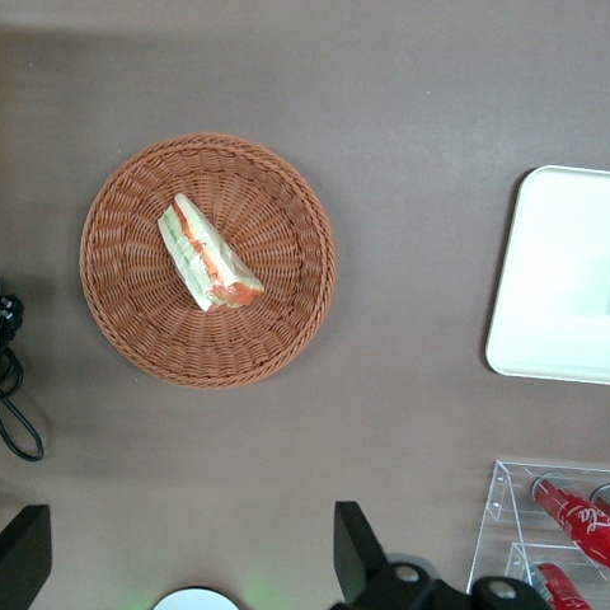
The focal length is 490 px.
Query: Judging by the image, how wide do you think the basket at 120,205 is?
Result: 292 mm
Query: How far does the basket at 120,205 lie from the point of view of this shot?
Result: 566 mm
